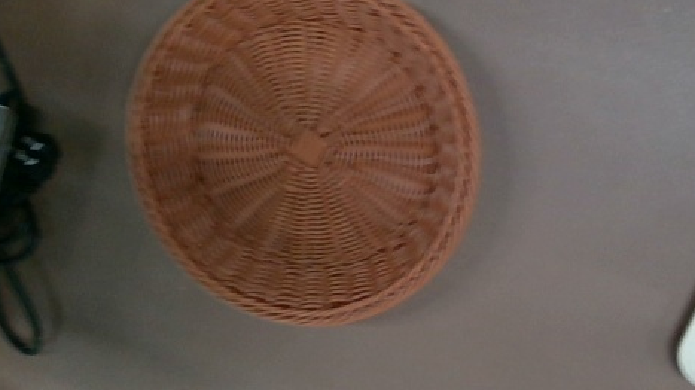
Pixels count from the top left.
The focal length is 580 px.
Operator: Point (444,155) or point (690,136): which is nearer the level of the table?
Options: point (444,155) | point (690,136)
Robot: point (690,136)
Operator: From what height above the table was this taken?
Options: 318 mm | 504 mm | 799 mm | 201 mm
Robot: 504 mm
